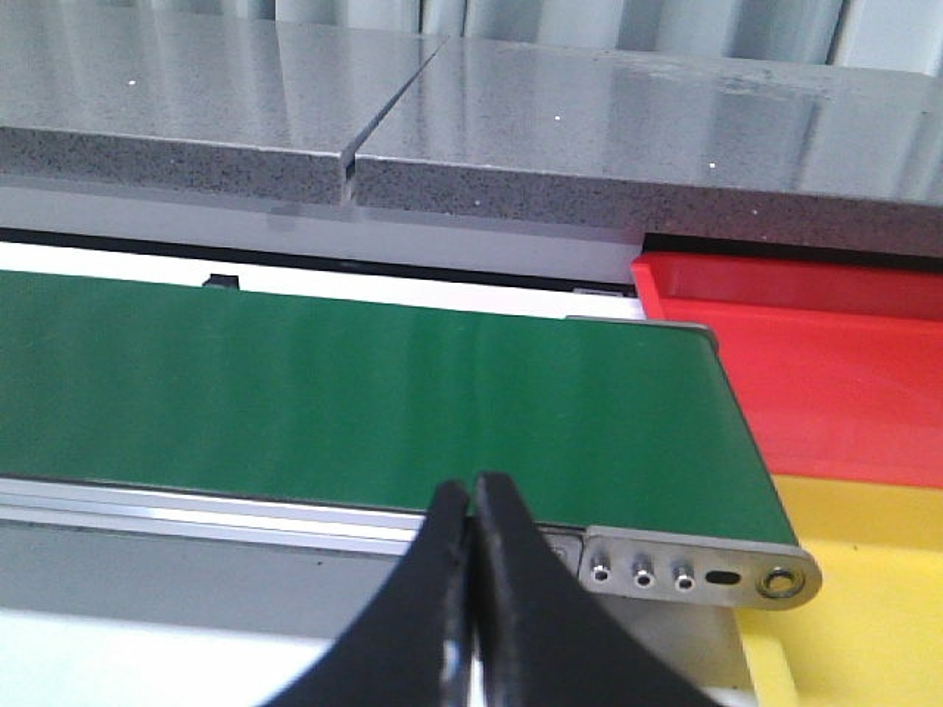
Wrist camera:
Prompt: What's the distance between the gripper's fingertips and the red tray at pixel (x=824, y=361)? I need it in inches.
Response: Distance is 17.5 in.

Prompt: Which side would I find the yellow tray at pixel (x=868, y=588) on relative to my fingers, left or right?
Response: Right.

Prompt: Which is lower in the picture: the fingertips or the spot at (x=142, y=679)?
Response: The spot at (x=142, y=679) is lower in the picture.

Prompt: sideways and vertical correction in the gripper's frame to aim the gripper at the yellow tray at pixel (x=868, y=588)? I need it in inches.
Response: It's 6.8 in to the right and 5.7 in down.

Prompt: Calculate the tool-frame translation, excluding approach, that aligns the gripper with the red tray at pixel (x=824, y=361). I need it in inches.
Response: In the tool frame, pointing the fingers straight at the red tray at pixel (x=824, y=361) calls for a shift of 9.2 in to the right and 4.6 in down.

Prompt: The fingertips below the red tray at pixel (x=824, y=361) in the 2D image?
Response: Yes.

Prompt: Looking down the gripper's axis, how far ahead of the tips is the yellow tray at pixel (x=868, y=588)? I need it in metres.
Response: Approx. 0.166 m.

